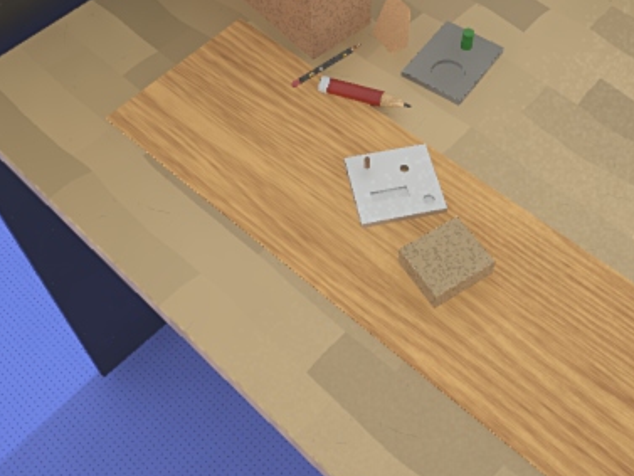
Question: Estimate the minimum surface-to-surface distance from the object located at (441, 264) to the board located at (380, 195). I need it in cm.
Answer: ~2 centimetres

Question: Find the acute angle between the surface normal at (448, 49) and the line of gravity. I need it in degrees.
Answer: ~0°

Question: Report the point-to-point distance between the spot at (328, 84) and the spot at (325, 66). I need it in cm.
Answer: ~4 centimetres

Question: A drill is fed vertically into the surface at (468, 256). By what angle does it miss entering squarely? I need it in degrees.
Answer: ~0°

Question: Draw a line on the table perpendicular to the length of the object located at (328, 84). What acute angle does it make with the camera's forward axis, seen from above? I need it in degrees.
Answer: ~20°

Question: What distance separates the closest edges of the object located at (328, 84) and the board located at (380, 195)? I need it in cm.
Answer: ~5 centimetres

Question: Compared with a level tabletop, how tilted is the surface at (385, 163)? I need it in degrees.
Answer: ~0°

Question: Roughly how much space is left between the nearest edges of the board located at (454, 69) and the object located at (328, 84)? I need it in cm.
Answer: ~4 centimetres

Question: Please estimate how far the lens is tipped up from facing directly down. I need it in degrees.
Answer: ~31°

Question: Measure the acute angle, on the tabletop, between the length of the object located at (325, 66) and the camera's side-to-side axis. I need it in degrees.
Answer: ~38°

